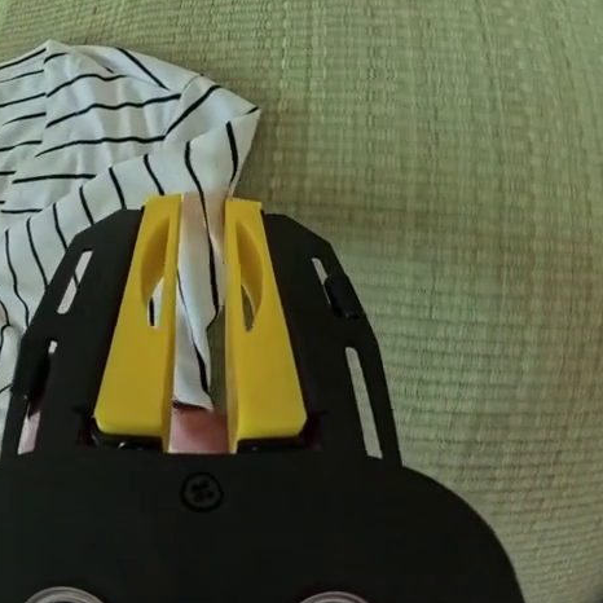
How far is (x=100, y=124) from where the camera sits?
0.627 ft

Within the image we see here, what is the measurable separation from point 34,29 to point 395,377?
16.07 inches

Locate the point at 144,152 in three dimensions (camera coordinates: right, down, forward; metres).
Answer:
(-0.095, -0.090, 0.194)

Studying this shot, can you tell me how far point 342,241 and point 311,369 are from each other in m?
0.129

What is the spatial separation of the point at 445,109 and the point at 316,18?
0.099 metres

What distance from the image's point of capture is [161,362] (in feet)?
0.227

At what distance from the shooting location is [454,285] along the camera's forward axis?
0.192 metres

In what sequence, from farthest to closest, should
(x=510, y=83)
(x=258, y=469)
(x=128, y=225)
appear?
1. (x=510, y=83)
2. (x=128, y=225)
3. (x=258, y=469)

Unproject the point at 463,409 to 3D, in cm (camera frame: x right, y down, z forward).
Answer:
(9.1, 6.2, 19.6)

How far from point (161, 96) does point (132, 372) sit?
0.195 m

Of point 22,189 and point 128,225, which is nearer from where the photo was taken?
point 128,225

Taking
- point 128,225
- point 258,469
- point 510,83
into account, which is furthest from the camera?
point 510,83

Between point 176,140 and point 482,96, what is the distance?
186 millimetres

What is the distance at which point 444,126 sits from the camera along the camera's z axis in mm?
185

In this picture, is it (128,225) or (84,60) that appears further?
(84,60)

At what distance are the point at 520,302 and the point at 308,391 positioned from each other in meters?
0.167

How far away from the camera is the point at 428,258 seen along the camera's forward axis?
19.2cm

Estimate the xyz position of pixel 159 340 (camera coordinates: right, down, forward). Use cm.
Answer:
(-2.9, 0.9, 7.2)

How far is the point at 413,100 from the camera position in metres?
0.186

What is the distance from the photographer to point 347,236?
0.196 metres

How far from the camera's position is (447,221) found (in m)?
0.190

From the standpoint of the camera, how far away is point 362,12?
182mm

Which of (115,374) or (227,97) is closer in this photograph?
(115,374)
